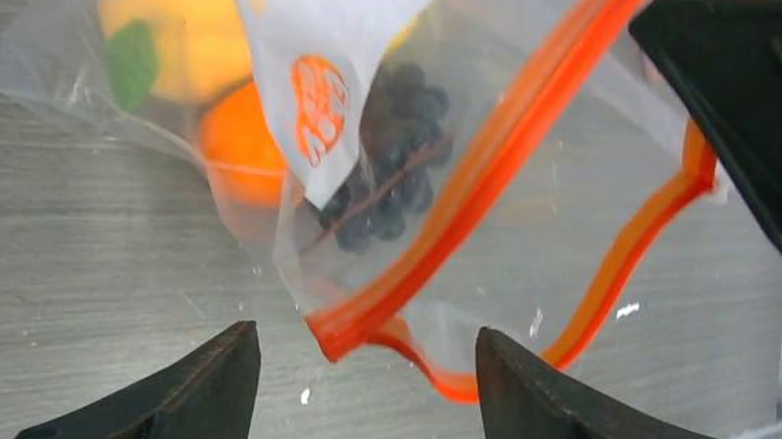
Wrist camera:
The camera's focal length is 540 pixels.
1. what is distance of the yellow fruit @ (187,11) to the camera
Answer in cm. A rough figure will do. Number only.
28
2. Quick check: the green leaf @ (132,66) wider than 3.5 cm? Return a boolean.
false
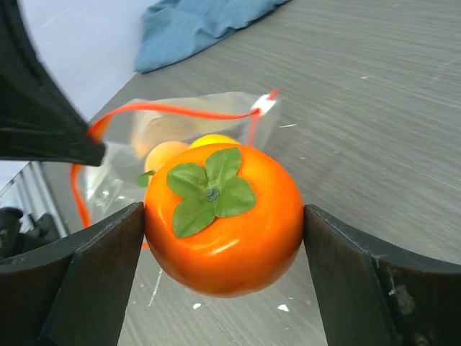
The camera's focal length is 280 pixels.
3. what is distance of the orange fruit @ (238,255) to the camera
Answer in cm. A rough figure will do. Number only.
11
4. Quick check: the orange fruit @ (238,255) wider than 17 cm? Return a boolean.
false
